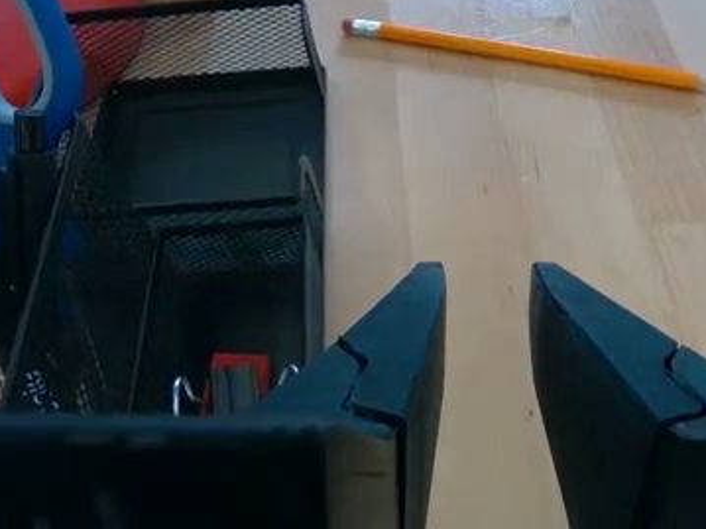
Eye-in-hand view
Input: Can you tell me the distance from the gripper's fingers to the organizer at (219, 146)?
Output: 20.6 centimetres
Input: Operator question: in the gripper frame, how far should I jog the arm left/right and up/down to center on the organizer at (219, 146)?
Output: 10.5 centimetres to the left, 2.6 centimetres down
